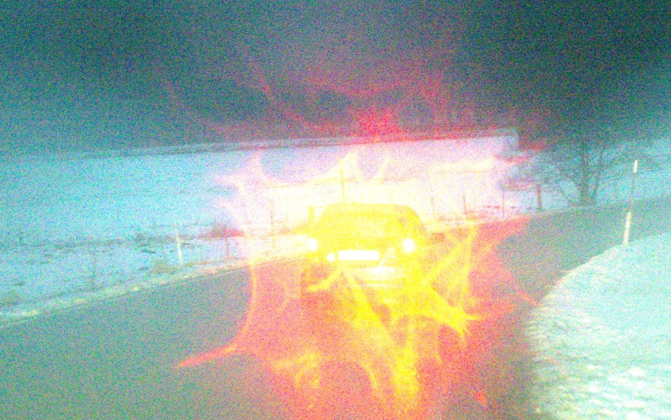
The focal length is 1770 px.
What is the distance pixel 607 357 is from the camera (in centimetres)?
1857

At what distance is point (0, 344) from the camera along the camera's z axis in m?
18.6

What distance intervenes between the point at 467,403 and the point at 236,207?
9.08 meters

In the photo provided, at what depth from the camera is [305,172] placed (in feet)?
74.8

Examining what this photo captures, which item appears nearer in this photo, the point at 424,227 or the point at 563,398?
the point at 563,398

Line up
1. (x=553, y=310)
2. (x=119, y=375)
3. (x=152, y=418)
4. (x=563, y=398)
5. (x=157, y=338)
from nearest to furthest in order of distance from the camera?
(x=152, y=418), (x=563, y=398), (x=119, y=375), (x=157, y=338), (x=553, y=310)

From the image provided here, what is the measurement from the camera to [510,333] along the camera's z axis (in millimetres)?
20960

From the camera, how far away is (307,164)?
22.5 metres

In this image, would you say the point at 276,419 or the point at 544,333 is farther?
the point at 544,333

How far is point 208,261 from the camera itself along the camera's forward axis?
38.1 metres

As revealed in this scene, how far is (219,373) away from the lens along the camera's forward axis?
15.8 metres

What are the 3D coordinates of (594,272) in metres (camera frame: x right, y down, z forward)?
(5.03, 1.20, 34.47)

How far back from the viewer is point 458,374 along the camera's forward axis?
1672cm

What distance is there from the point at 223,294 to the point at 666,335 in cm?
566

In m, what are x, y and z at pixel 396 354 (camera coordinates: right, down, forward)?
(0.78, 1.84, 22.63)

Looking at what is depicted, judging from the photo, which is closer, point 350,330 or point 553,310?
point 350,330

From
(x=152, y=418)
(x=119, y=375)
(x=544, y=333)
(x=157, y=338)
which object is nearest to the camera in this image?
(x=152, y=418)

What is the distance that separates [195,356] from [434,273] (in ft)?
20.3

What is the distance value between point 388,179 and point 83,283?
30.1 feet

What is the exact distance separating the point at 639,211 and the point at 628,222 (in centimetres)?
43

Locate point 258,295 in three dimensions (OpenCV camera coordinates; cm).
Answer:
(-99, 109, 2274)

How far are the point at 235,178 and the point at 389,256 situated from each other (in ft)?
7.26

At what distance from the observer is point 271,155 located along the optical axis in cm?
2276
